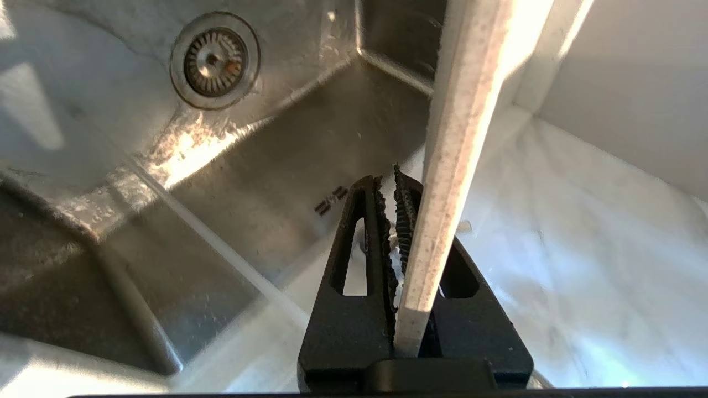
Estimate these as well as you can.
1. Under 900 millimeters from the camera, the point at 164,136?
yes
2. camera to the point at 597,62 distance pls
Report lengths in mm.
Depth: 527 millimeters.
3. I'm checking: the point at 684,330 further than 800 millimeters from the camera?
no
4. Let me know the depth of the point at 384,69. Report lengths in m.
It's 0.569 meters away.
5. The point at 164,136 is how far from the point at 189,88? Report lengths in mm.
Around 65 millimeters, point to point.
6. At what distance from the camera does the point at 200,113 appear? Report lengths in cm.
That's 44.0 centimeters.
